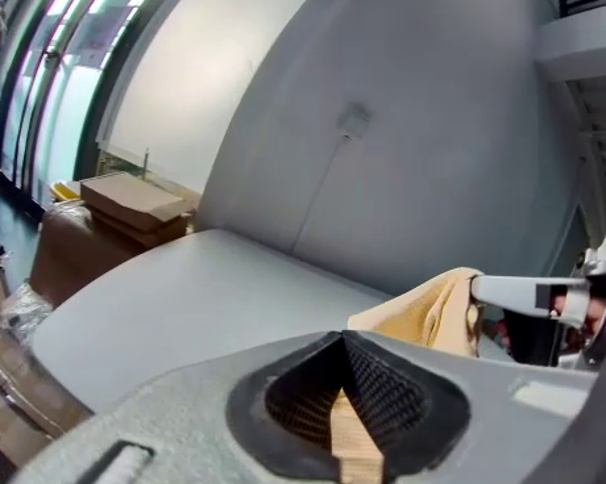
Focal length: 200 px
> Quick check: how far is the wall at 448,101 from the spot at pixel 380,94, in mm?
309 millimeters or so.
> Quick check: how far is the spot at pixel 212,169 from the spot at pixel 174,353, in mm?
546 millimeters or so.
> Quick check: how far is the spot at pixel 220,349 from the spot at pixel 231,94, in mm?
969 millimeters or so.
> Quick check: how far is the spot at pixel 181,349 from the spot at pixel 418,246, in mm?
827 millimeters or so.
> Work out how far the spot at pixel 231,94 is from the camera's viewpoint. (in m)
Roughly 0.759 meters from the viewpoint.
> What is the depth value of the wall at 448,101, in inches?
Its depth is about 21.6 inches.
